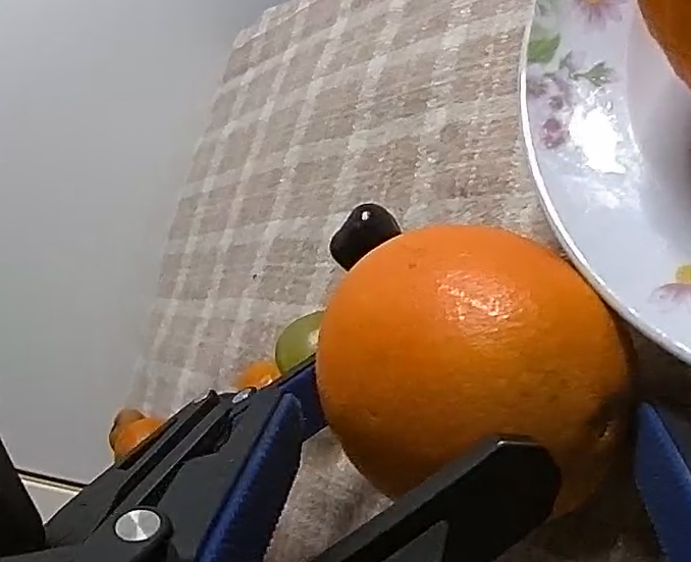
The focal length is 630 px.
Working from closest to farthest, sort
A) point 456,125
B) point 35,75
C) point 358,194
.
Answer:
point 456,125 → point 358,194 → point 35,75

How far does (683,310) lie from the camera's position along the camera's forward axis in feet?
0.331

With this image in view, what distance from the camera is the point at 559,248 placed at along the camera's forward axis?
0.164 m

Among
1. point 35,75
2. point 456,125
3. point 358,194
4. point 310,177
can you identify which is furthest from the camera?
point 35,75

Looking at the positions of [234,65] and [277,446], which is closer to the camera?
[277,446]

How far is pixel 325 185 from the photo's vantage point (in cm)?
27.4

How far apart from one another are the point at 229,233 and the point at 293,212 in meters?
0.061

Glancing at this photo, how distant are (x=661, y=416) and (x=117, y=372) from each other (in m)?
0.399

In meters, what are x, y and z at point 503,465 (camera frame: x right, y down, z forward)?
(0.024, 0.029, 0.092)

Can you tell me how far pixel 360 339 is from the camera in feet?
0.401

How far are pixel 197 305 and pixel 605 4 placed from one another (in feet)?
0.862

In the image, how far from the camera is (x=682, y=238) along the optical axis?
113 millimetres

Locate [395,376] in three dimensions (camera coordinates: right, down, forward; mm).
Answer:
(9, 18, 115)

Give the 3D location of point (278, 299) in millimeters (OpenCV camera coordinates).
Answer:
(-29, 8, 273)

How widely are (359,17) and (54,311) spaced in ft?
0.911

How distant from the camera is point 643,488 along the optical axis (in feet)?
0.328

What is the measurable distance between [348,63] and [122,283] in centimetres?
23.7

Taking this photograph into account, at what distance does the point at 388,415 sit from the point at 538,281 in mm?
38

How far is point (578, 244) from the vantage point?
0.396ft

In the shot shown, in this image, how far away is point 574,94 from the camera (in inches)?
5.58

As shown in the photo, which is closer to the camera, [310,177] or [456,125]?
[456,125]

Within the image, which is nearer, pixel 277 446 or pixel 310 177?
pixel 277 446

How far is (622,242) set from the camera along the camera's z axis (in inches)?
4.64
